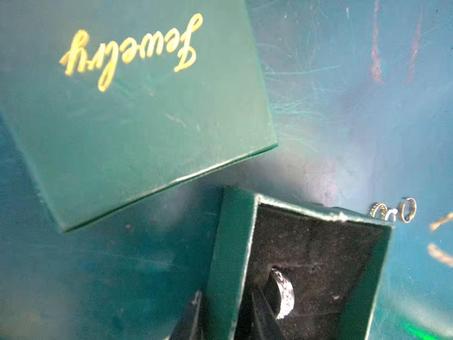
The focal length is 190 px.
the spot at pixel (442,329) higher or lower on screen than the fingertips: lower
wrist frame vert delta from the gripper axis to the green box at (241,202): up: 5 centimetres
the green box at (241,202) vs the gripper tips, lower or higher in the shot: higher
